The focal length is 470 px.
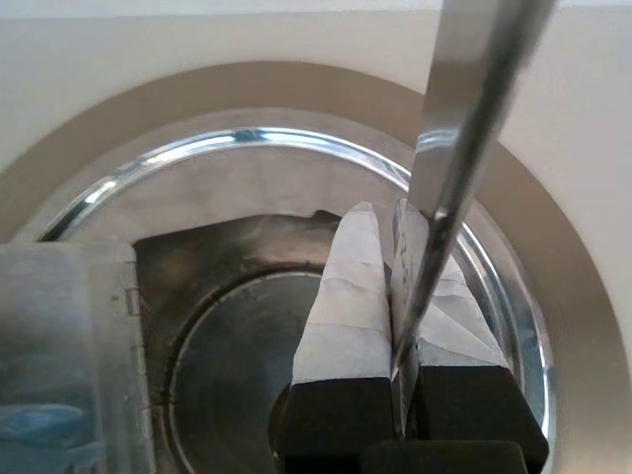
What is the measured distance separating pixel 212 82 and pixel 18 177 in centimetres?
10.9

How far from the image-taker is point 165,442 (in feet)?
0.657

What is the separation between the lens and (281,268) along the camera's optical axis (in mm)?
224

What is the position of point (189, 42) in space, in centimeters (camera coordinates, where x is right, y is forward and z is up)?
(-7.1, 26.9, 11.1)

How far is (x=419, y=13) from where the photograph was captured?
27.0 cm

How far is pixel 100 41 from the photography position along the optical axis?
272 millimetres

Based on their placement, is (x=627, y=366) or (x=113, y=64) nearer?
(x=627, y=366)

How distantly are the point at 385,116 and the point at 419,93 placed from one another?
0.077ft

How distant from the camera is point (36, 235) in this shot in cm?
22.6

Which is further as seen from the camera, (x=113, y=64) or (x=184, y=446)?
(x=113, y=64)

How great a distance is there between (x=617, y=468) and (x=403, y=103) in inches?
7.81

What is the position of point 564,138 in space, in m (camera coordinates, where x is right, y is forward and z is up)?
(0.134, 0.242, 0.053)

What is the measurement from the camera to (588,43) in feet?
0.854

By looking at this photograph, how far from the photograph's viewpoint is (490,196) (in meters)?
0.232

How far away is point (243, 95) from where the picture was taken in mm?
254

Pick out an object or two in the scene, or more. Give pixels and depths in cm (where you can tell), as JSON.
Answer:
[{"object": "ladle handle", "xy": [463, 124]}, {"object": "lid", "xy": [243, 188], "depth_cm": 23.5}]

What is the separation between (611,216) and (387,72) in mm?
141
